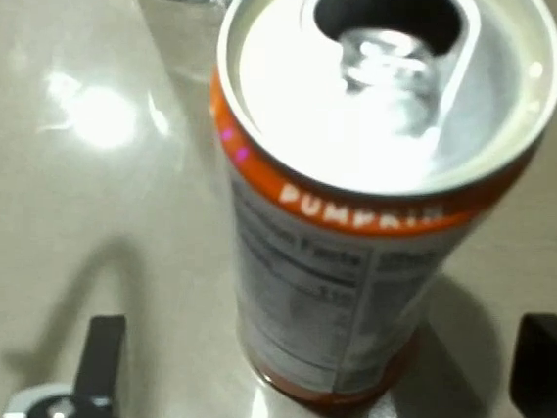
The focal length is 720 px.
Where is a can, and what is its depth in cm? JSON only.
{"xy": [334, 286], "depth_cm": 13.6}
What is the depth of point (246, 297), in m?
0.18
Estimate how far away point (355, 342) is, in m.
0.16
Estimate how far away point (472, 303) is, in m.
0.23
